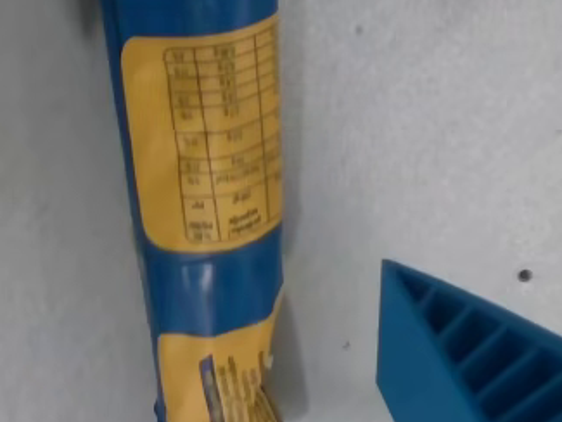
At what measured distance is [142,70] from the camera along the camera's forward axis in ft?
0.723

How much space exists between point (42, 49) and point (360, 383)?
126mm

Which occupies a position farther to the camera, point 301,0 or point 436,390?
point 301,0

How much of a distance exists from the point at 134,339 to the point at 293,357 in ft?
0.145

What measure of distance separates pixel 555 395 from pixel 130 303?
0.564ft

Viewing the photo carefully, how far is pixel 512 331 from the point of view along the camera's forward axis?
12.5 centimetres

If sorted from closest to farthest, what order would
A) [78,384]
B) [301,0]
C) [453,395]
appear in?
[453,395] → [301,0] → [78,384]

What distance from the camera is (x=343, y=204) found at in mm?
270

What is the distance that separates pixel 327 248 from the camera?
27.5cm

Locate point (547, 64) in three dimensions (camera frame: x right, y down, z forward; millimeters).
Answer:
(63, -35, 263)

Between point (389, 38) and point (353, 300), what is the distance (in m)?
0.070

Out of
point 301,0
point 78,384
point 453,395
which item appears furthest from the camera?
point 78,384

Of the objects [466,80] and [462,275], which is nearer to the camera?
[466,80]

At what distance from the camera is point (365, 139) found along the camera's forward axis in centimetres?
26.4

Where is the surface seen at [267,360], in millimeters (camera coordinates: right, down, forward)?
(-3, 37, 259)

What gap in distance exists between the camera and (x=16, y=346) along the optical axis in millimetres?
275

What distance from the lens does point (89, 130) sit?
0.253 m

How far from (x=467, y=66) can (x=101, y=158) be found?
9.1 centimetres

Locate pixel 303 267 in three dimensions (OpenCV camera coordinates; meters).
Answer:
(0.006, 0.015, 0.276)

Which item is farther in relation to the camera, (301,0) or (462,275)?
(462,275)

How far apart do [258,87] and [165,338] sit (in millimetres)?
66

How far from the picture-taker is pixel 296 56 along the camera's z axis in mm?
253

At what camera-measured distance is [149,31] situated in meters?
0.216
